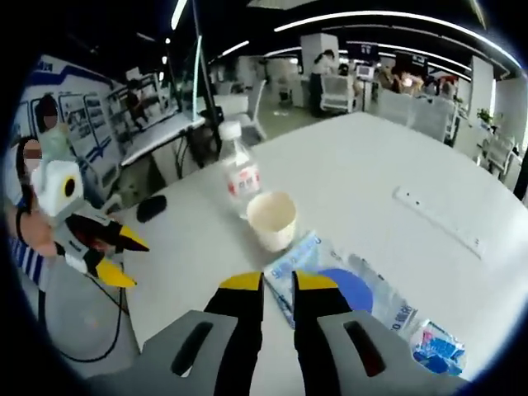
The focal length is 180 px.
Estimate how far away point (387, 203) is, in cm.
30.2
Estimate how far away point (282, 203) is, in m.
0.245
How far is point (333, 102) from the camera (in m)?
2.202
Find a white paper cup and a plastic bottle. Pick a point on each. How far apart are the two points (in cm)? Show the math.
White paper cup: pixel (272, 212), depth ≈ 25.4 cm
Plastic bottle: pixel (237, 160), depth ≈ 24.7 cm
Gap in the image plane ≈ 9.1 cm
Depth gap = 25.4 − 24.7 = 0.7 cm
Straight-line distance = √(gap in the image plane² + depth gap²) = √(9.1² + 0.7²) = 9.1 cm
